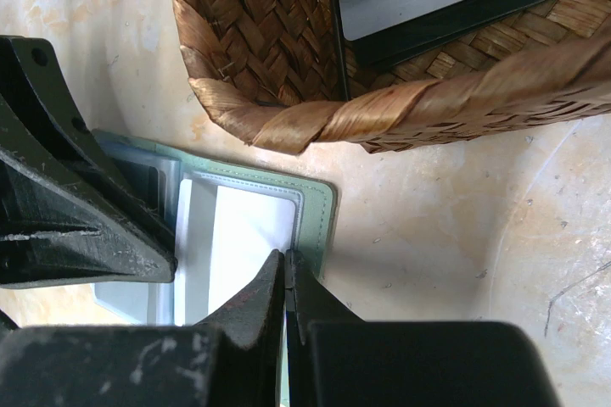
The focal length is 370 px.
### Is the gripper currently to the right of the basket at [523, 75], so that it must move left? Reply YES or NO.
NO

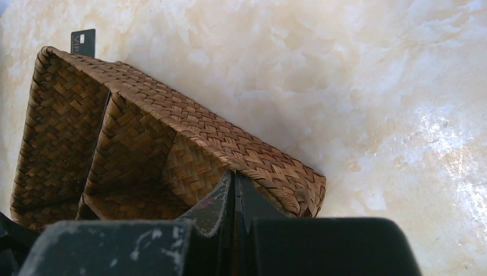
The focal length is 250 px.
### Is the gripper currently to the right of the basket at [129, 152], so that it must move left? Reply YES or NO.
YES

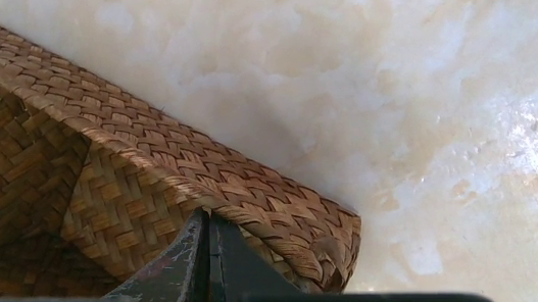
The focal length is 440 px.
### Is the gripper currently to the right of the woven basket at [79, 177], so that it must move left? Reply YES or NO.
YES

